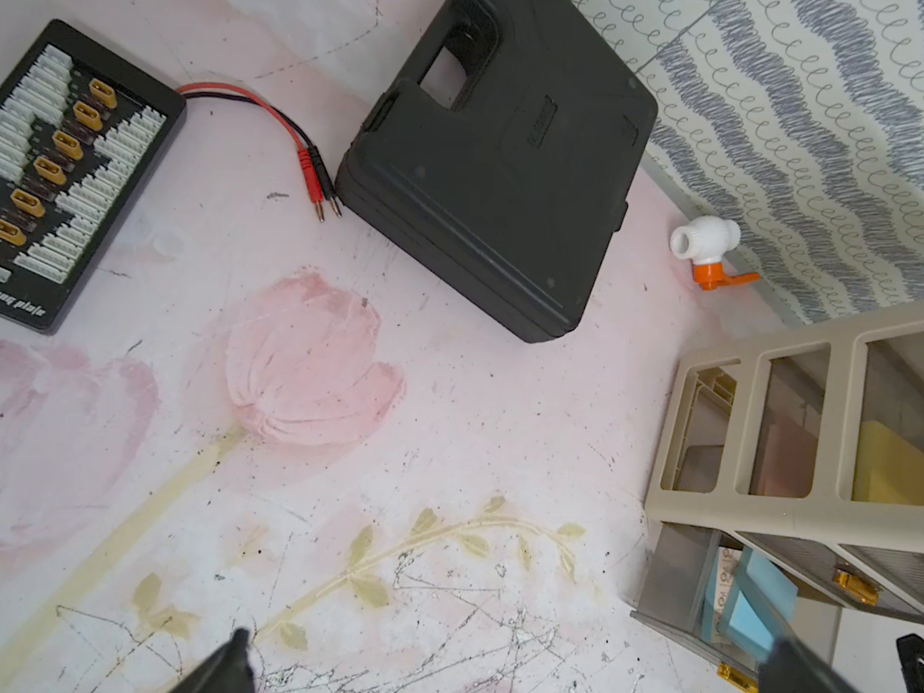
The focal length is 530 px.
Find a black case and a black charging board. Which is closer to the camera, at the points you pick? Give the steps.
Black case: at (490, 183), depth ~ 35.0 cm
Black charging board: at (15, 213), depth ~ 25.8 cm
Depths: 25.8 < 35.0
Closer to the camera: black charging board
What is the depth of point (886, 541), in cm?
30.6
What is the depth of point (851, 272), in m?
0.584
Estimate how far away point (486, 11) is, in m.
0.376
